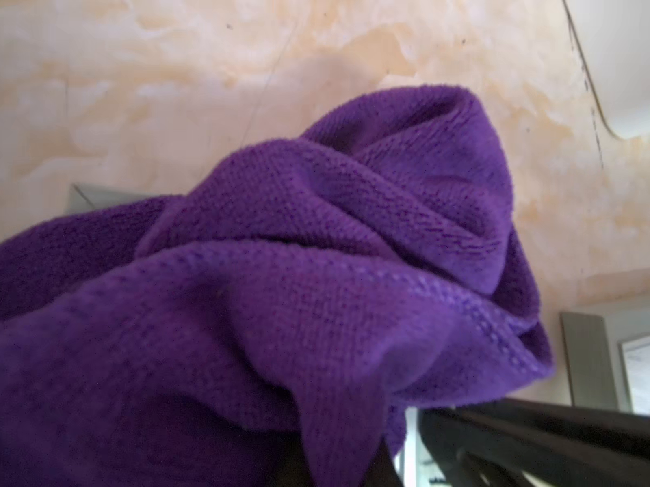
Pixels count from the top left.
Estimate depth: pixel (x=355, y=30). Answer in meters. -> 0.136 m, roughly.
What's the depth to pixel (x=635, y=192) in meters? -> Roughly 0.191 m.
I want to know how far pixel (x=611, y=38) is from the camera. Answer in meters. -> I'd estimate 0.179 m.
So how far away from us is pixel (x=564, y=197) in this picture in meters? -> Maybe 0.170 m.
